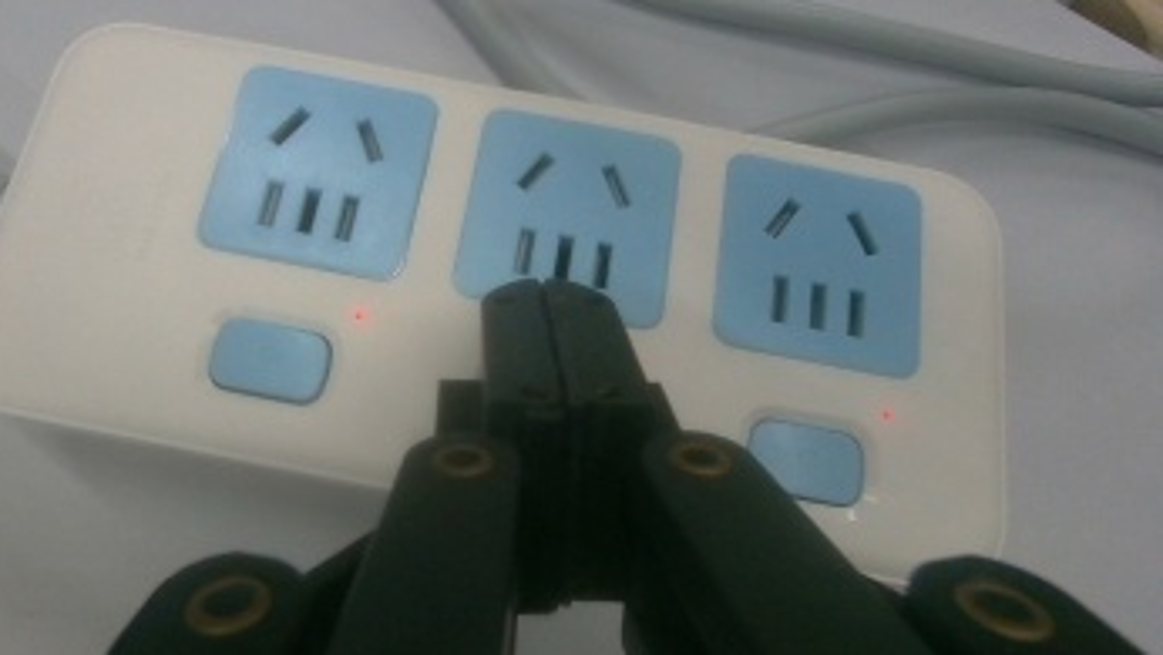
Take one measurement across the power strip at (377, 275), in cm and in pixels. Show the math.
Actual size: about 16.3 cm
Edges: (4, 208), (1000, 389)
Size in the image = sqrt((1000 - 4)^2 + (389 - 208)^2) = 1012 px
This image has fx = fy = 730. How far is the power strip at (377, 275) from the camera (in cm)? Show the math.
Distance from the camera = focal length * actual size / size in the image = 730 * 16.3 / 1012 = 11.8 cm
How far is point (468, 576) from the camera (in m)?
0.057
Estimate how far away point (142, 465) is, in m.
0.136
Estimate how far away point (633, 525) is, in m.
0.075
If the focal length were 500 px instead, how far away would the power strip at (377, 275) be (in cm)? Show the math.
Distance from the camera = focal length * actual size / size in the image = 500 * 16.3 / 1012 = 8.1 cm
